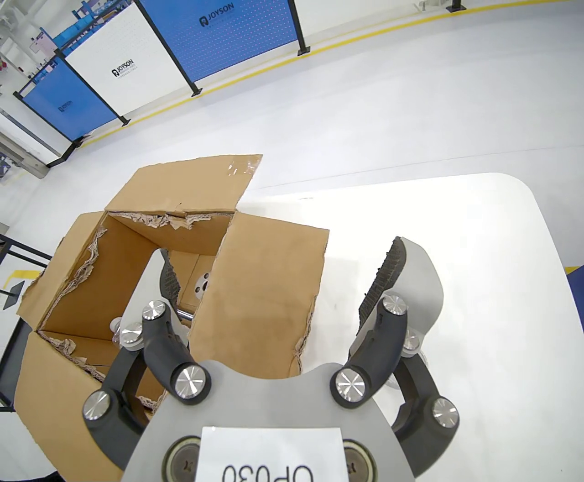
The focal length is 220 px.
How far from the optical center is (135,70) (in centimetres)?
258.1

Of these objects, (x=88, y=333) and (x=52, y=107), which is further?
(x=52, y=107)

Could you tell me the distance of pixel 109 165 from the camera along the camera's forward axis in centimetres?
261.3

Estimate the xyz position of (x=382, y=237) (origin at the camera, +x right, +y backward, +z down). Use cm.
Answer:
(17.0, -36.1, 0.2)

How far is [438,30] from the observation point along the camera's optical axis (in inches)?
64.32

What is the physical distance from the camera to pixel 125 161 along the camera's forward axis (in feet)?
8.140

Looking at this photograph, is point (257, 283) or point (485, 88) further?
point (485, 88)

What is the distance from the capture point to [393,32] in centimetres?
184.0

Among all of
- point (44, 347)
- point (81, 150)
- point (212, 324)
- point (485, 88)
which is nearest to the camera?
point (212, 324)

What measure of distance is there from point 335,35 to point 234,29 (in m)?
1.041

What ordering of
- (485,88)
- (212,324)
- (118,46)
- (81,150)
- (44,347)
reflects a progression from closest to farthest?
(212,324), (44,347), (485,88), (118,46), (81,150)

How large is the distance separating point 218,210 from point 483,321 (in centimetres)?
37.8

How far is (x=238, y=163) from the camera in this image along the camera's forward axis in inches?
13.16

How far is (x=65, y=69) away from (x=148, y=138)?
1.591 m

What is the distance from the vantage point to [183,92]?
2790mm

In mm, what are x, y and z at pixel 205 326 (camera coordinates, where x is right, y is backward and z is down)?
(-78, -226, 92)

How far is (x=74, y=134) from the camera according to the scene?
3491 millimetres

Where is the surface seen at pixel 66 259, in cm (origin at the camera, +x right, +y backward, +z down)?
(-39.7, -39.5, 4.2)

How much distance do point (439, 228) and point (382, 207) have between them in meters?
0.095

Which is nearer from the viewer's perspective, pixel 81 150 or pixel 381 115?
pixel 381 115

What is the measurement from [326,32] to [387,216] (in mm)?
2679

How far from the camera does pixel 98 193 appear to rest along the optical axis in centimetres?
235.5

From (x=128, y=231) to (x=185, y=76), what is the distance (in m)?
3.004
